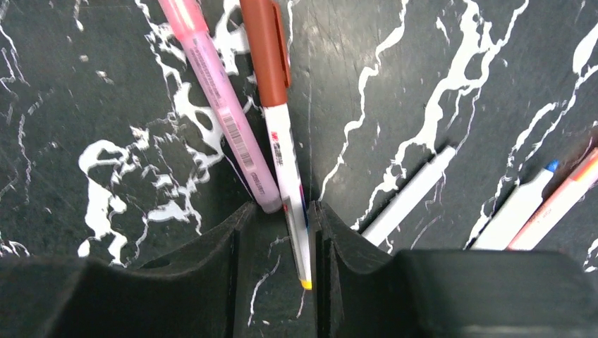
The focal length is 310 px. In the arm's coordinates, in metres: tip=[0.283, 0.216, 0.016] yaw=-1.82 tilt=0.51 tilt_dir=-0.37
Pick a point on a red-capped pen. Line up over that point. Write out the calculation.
Red-capped pen: at (282, 141)
Spot straight below the gripper: (282, 207)
Gap right in the image ≈ 0.000 m
Gap up in the image ≈ 0.036 m
Image right, in the arm's axes = (cos(yaw), sin(yaw)) = (cos(-1.82), sin(-1.82)) = (-0.247, -0.969)
Image up, in the arm's axes = (-sin(yaw), cos(yaw)) = (0.969, -0.247)
Move = gap right · image right + gap up · image up = 0.000 · (-0.247, -0.969) + 0.036 · (0.969, -0.247) = (0.035, -0.009) m
New position = tip + move = (0.283, 0.216) + (0.035, -0.009) = (0.318, 0.207) m
Length of the move = √(0.035² + (-0.009)²) = 0.036 m
Lined up before the move (within 0.02 m)? 0.036 ≥ 0.02, so no
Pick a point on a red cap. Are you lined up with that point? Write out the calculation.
Red cap: at (266, 49)
Spot straight below the gripper: (282, 207)
Gap right in the image ≈ -0.006 m
Gap up in the image ≈ 0.072 m
Image right, in the arm's axes = (cos(yaw), sin(yaw)) = (cos(-1.82), sin(-1.82)) = (-0.247, -0.969)
Image up, in the arm's axes = (-sin(yaw), cos(yaw)) = (0.969, -0.247)
Move = gap right · image right + gap up · image up = -0.006 · (-0.247, -0.969) + 0.072 · (0.969, -0.247) = (0.071, -0.012) m
New position = tip + move = (0.283, 0.216) + (0.071, -0.012) = (0.354, 0.204) m
Length of the move = √(0.071² + (-0.012)²) = 0.072 m
Lined up (within 0.02 m)? 0.072 ≥ 0.02, so no
